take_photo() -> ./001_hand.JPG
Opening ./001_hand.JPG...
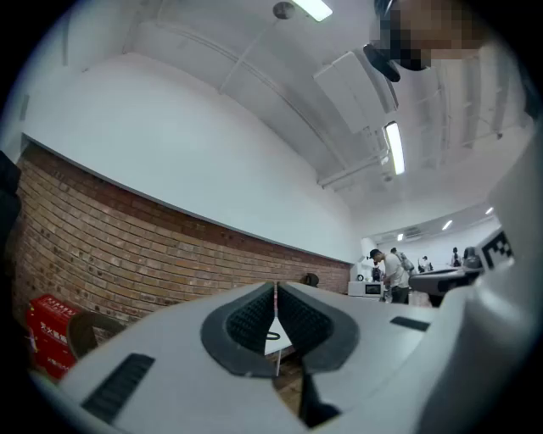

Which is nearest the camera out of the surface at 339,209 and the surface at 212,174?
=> surface at 212,174
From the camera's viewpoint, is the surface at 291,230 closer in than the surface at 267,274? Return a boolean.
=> false
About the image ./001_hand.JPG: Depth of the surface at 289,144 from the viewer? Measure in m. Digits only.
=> 2.05
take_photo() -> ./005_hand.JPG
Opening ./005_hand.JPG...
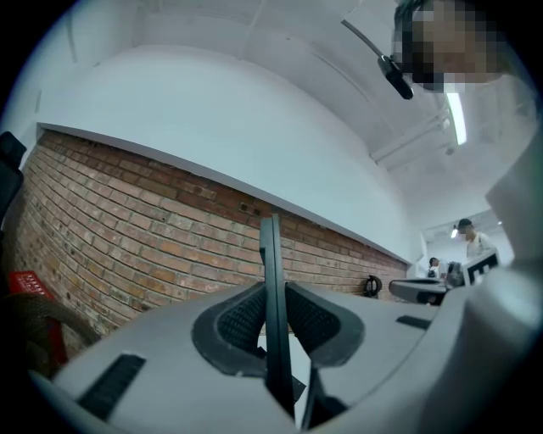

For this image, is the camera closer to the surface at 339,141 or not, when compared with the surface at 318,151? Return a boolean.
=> false
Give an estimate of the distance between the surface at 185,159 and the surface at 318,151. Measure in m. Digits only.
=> 0.85
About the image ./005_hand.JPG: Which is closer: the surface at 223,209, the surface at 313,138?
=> surface at 223,209
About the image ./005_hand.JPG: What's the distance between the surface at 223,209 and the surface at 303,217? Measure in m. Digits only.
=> 0.48
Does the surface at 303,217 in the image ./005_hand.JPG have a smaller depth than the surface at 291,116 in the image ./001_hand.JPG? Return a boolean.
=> true
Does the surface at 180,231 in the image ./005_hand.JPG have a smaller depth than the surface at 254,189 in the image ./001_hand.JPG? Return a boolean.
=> true
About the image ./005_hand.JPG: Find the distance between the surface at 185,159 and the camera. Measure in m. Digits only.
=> 0.44
